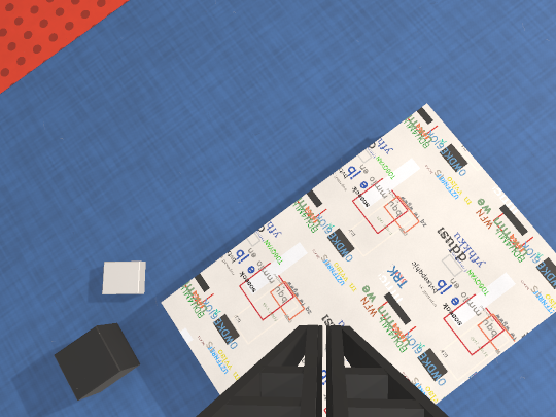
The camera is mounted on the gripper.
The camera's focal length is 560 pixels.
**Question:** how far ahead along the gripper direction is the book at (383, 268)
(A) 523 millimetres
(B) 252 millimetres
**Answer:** (B)

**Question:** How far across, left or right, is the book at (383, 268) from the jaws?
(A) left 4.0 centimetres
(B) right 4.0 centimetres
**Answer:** (B)

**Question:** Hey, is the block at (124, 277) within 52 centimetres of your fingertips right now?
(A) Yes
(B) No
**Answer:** (A)

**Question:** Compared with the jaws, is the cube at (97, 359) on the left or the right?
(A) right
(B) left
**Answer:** (B)

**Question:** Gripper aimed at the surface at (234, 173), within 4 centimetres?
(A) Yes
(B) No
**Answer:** (B)

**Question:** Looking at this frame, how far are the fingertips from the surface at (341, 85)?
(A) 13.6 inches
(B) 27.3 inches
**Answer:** (A)

